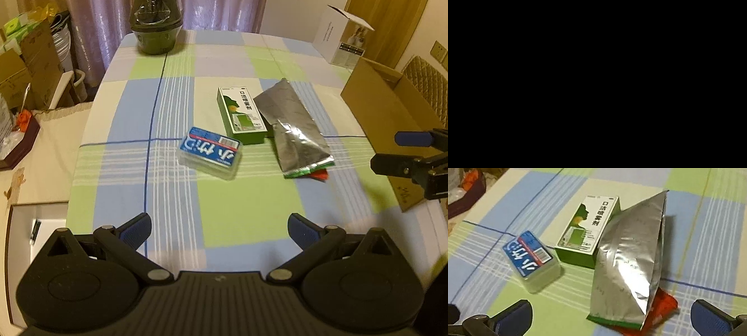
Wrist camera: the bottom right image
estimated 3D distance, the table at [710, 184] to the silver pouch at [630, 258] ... 238 mm
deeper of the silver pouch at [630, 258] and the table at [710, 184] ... The table
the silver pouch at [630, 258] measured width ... 72 mm
